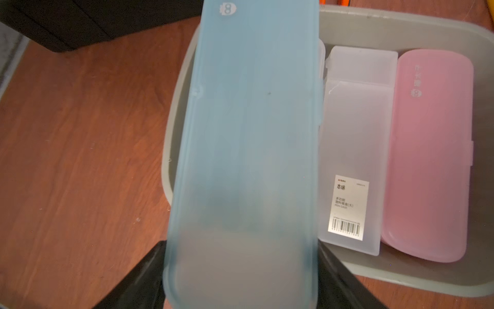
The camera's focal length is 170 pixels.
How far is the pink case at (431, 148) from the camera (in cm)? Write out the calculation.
Physical size ~ 22.0 cm
Edge pixels: (422, 258), (441, 50)
Apparent size = sqrt((441 - 422)**2 + (258 - 50)**2) = 209 px
Depth = focal length * physical size / apparent size = 170 * 22.0 / 209 = 17.9 cm
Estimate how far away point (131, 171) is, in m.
0.253
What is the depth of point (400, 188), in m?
0.193
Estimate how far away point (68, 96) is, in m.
0.278
